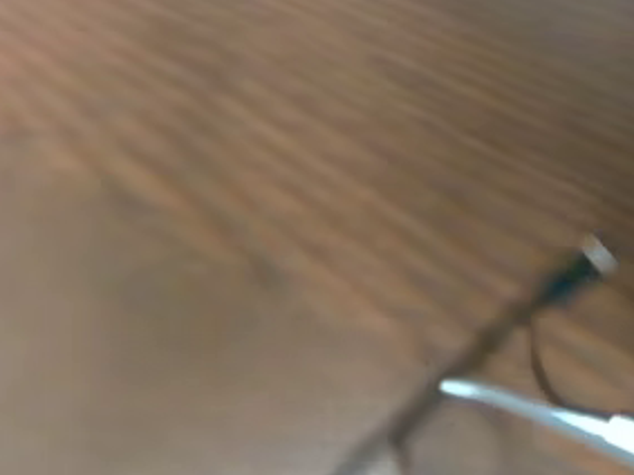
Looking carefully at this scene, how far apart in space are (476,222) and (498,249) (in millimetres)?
14

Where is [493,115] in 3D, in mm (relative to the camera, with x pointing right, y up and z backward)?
(70, 48, -286)

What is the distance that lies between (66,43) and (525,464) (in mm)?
302

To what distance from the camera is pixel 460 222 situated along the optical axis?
0.28 meters

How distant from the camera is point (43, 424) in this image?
0.31 metres

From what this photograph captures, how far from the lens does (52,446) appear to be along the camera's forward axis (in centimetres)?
30.7

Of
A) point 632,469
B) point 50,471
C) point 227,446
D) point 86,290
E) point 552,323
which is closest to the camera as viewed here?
point 632,469

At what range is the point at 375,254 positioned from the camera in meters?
0.28

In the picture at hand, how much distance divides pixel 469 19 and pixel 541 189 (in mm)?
84

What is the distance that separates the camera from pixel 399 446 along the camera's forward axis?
10.01 inches

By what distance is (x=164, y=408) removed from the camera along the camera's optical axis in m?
0.29

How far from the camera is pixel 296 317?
287 millimetres

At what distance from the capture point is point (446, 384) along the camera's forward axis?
0.26 meters

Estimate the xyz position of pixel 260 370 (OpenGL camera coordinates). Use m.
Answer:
(-0.021, -0.052, -0.285)

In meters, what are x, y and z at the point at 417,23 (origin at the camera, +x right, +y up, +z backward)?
(0.044, 0.091, -0.313)

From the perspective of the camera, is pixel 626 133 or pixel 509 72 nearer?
pixel 626 133

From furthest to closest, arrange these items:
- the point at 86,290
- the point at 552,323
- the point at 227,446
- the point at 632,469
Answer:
the point at 86,290 > the point at 227,446 > the point at 552,323 > the point at 632,469

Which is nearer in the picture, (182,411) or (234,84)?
(182,411)

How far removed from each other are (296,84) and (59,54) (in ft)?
0.45

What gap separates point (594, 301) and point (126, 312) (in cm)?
19.1

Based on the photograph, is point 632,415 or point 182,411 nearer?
point 632,415

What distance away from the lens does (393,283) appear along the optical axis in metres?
0.28

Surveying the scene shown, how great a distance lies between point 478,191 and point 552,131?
0.119 feet
